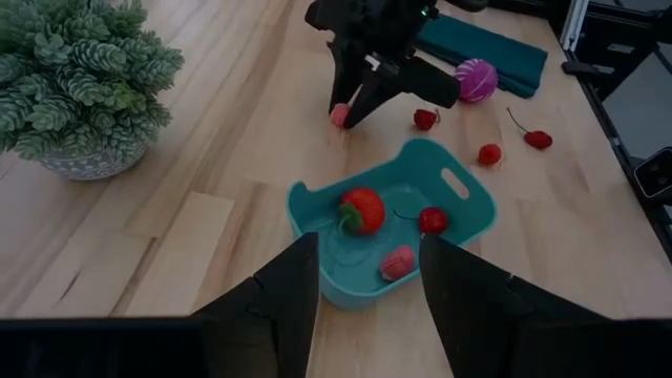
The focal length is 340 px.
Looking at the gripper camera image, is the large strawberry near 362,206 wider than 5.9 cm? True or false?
false
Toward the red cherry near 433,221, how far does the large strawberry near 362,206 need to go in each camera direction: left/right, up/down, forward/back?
right: 6.3 cm, then down: 1.4 cm, then forward: 1.8 cm
